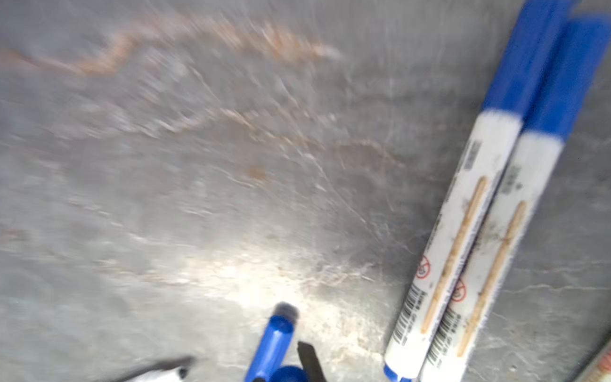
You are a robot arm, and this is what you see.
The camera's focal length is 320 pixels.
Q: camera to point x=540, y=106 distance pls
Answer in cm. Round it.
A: 11 centimeters.
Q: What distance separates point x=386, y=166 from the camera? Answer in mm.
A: 130 millimeters.
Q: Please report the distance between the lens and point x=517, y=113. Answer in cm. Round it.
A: 11 centimeters.
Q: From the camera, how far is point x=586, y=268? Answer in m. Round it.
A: 0.12 meters.
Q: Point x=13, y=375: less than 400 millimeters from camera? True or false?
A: True.
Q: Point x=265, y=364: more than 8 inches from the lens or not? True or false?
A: False.
